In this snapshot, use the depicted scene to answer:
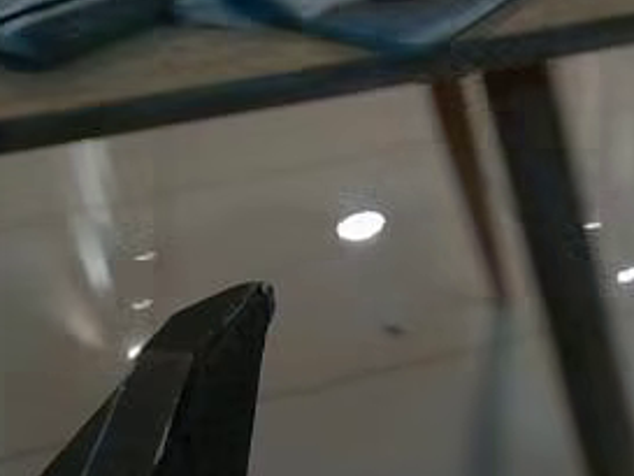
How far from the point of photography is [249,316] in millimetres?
104

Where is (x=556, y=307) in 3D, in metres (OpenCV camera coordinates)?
(0.147, 0.043, 0.573)

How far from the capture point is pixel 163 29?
429 mm

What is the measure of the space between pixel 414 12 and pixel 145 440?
0.33 metres

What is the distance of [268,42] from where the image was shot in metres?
0.40

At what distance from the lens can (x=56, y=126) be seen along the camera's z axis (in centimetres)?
38.6

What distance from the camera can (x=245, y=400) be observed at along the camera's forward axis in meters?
0.10

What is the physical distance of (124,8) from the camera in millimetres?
427

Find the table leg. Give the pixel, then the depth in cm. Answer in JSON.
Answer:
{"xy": [570, 279], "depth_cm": 55.8}

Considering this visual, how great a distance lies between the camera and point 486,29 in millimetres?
388

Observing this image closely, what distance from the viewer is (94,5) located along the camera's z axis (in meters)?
0.42

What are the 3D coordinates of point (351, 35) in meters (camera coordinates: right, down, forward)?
(0.014, -0.083, 0.384)
